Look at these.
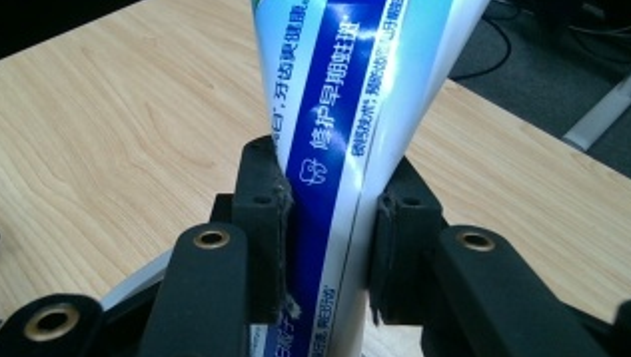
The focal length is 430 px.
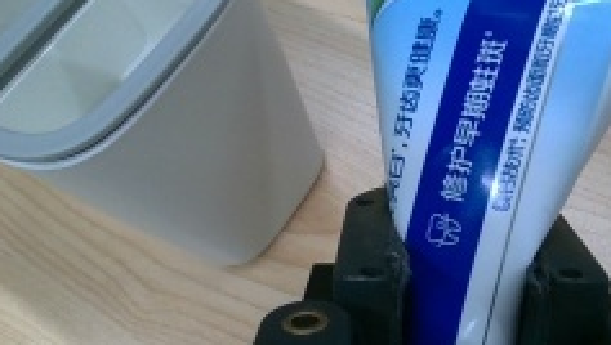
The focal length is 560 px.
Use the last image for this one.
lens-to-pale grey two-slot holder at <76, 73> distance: 5.6 inches
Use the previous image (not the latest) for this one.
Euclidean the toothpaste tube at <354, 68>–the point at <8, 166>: 13.5 inches
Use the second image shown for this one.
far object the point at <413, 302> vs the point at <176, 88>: the point at <176, 88>
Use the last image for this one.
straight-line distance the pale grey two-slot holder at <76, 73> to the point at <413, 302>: 3.9 inches
